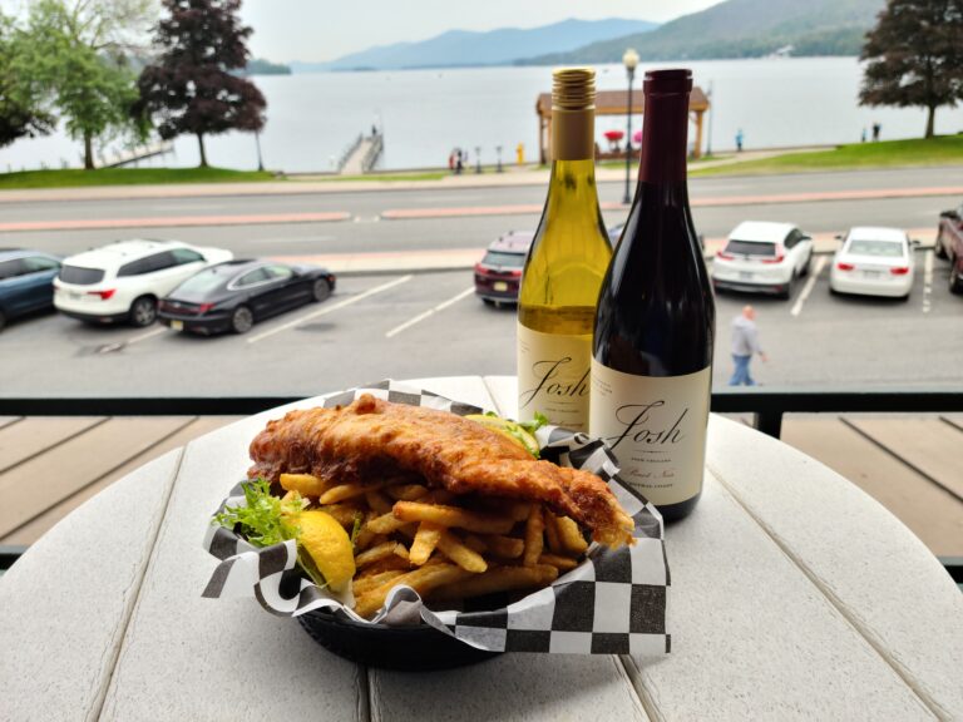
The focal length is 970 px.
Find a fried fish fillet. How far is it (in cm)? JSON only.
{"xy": [433, 458], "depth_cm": 52.6}
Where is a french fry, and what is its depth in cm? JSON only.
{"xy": [498, 582], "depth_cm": 50.6}
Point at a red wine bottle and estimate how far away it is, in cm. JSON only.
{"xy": [657, 319], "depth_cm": 63.0}
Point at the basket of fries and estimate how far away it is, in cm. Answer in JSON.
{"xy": [442, 535], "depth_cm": 50.4}
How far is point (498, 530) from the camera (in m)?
0.51
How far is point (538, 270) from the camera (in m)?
0.77
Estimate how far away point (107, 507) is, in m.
0.72
